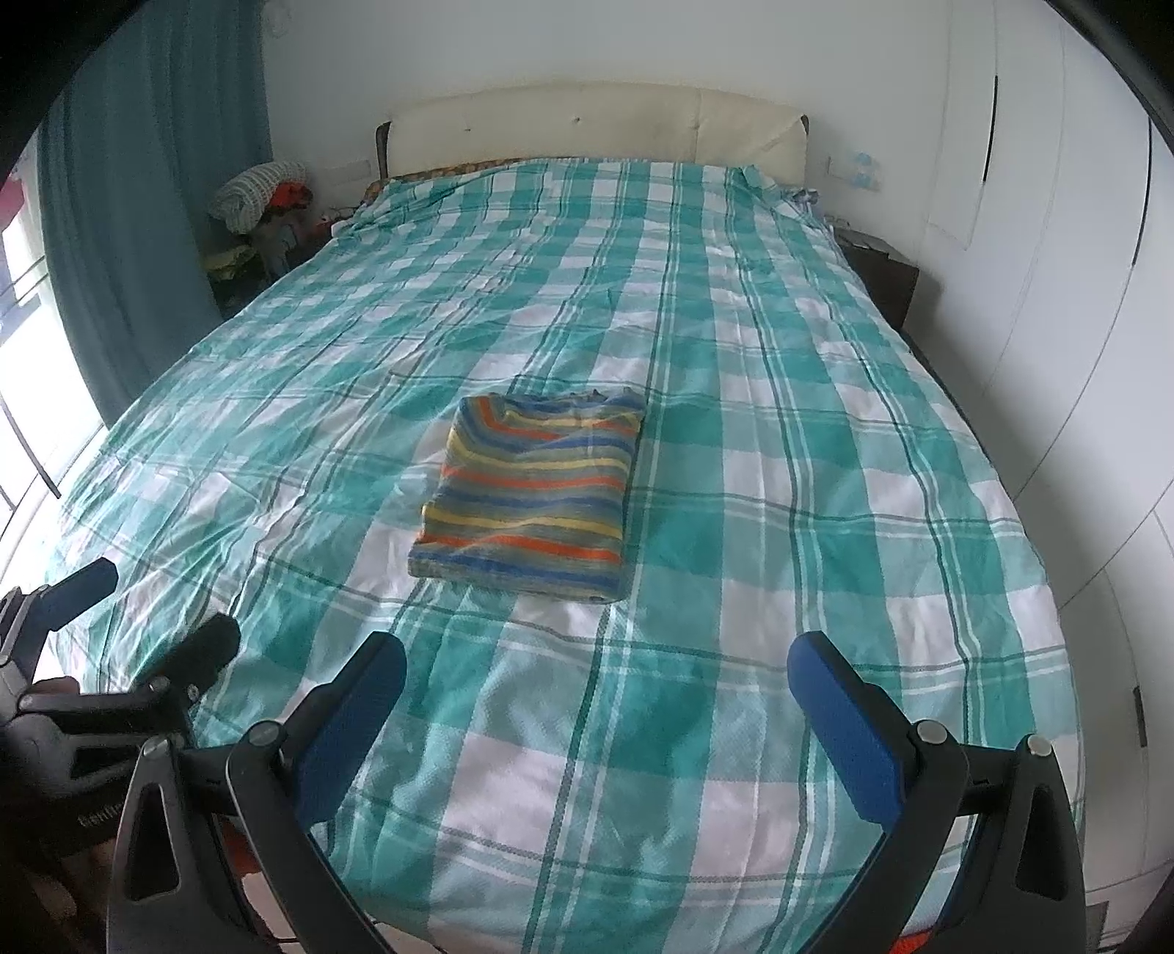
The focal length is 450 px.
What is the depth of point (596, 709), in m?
0.312
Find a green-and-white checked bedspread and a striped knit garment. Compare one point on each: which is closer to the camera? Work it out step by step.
Green-and-white checked bedspread: at (577, 776), depth ≈ 27.5 cm
Striped knit garment: at (527, 505), depth ≈ 42.9 cm
Compare the depths: 27.5 < 42.9
Answer: green-and-white checked bedspread
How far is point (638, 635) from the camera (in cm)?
34.8
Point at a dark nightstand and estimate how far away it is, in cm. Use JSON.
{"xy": [886, 273], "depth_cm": 126.5}
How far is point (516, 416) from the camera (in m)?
0.519
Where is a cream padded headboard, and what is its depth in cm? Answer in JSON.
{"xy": [593, 120], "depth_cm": 117.0}
